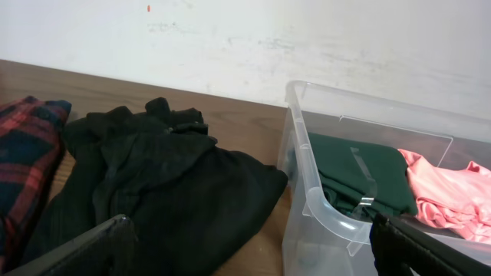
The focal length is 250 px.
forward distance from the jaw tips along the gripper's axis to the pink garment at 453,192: 0.204 m.
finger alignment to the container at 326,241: Right: 0.059 m, down: 0.075 m.
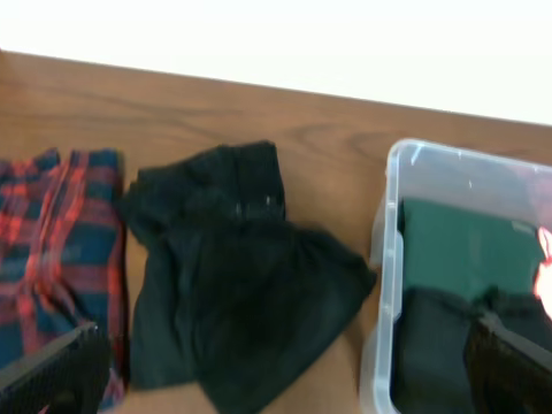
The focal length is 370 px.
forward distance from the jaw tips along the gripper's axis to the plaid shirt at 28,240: 0.279 m.
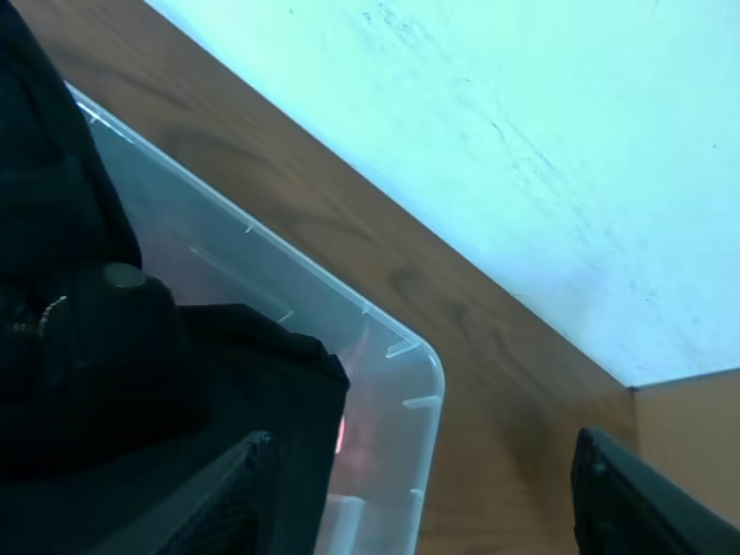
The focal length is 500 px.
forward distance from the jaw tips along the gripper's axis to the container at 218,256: 0.177 m.
